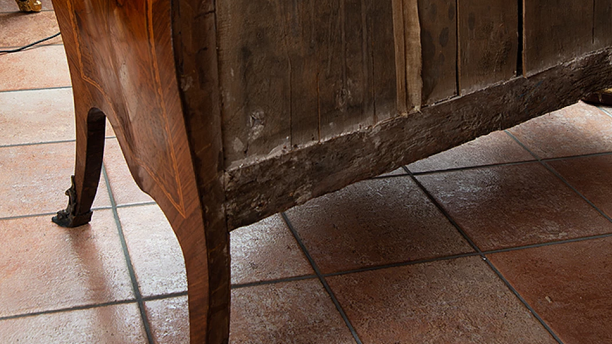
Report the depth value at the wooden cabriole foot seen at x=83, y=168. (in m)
about 2.40 m

